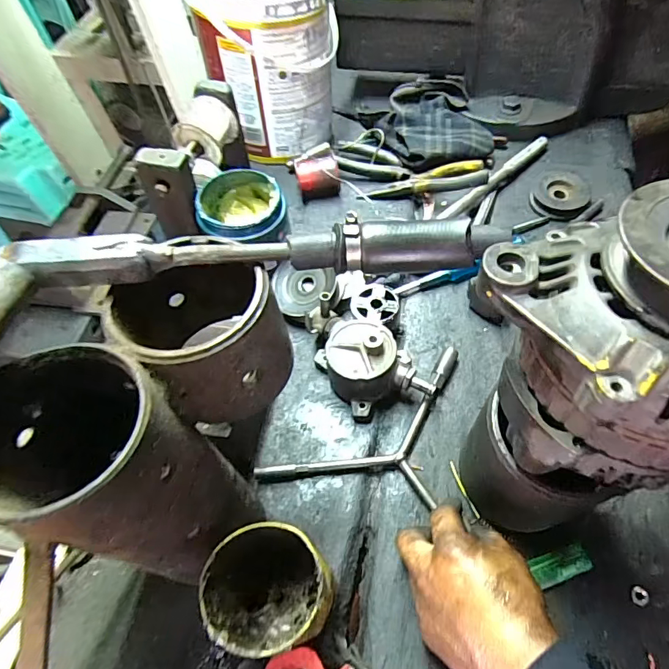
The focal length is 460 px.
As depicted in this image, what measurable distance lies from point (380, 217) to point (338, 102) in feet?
1.058

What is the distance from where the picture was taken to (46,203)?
1298mm

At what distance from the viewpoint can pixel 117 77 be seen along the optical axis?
1.081 m

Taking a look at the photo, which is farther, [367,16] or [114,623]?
[367,16]

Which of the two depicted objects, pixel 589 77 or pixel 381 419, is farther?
pixel 589 77

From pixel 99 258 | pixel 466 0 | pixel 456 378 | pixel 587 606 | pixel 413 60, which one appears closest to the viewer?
pixel 99 258

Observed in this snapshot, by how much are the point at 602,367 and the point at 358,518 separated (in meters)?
0.284

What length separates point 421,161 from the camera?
61.5 centimetres

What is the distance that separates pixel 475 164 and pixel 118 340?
523mm

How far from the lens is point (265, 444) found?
1.492 ft

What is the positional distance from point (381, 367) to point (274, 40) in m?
0.407

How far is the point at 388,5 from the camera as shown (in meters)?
0.643

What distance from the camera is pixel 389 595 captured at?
37.1 cm

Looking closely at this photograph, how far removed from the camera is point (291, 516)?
41.0 cm

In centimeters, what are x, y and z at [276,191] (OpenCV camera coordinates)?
(-5.6, -14.8, 50.7)

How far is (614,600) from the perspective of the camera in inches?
13.82

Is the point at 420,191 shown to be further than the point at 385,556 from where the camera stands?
Yes

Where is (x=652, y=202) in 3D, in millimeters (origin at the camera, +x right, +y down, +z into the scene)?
(148, -61, 200)

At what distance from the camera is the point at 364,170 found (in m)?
0.647

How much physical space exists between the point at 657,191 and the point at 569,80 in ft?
1.791

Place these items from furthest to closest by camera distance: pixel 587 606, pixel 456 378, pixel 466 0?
pixel 466 0, pixel 456 378, pixel 587 606

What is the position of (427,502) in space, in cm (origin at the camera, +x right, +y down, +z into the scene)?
(8.6, 15.3, 39.9)

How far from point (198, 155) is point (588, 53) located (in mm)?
523
